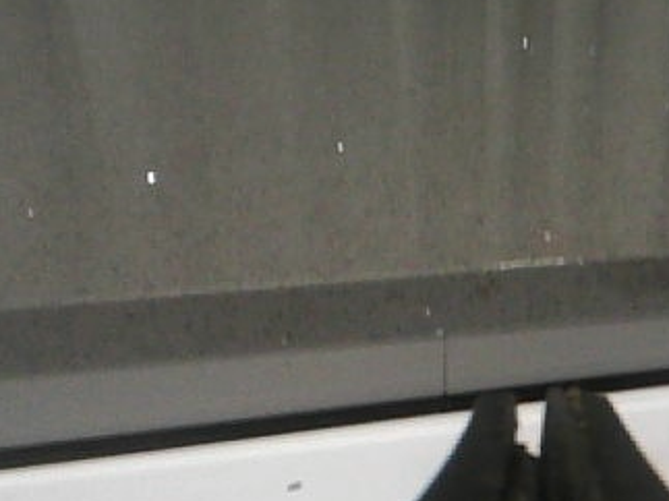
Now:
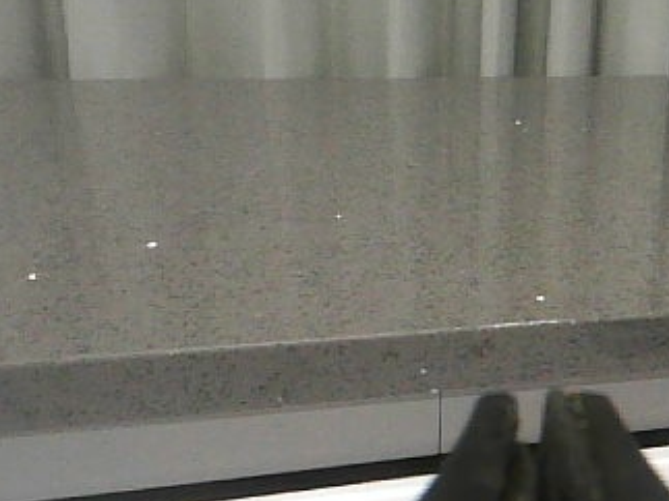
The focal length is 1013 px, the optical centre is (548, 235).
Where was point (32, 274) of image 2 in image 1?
[29, 210]
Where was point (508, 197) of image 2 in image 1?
[514, 125]
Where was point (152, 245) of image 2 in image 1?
[151, 178]
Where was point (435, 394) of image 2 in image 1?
[441, 335]
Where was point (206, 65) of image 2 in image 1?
out of view
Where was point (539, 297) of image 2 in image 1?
[545, 234]
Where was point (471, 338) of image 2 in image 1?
[476, 279]
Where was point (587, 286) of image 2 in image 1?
[594, 223]
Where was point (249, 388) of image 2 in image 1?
[252, 330]
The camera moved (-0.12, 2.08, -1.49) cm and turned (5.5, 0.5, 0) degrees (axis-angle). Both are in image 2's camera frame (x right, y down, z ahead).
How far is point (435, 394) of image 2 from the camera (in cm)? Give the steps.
Same point in image 1: (441, 335)
Lens distortion: small
Without the rotation = (441, 335) rotated by (-5.5, -0.5, 0) degrees = (430, 435)
Parallax in y = 435 − 394 = 41 px
Pixels from centre = 435 − 235 = 200 px
Depth = (focal length × move down − pixels from centre × move ahead) / parallax = (1013 × 2.08 − 200 × (-1.49)) / 41 = (2107.04 − (-298)) / 41 = 2405.04 / 41 = 58.7 cm
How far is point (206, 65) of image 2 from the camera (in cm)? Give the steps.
Same point in image 1: out of view, so can't triangulate
Depth by eye ≈ 112.7 cm
